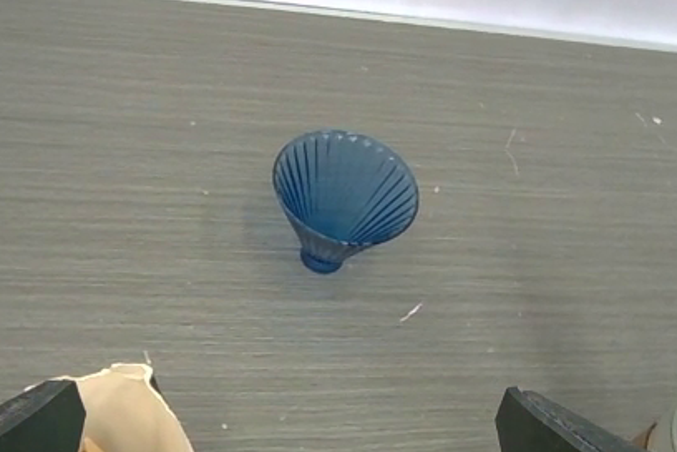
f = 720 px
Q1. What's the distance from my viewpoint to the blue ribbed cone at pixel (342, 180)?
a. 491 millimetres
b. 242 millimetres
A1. a.

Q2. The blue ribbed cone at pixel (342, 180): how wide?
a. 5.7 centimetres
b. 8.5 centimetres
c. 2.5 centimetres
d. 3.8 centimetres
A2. b.

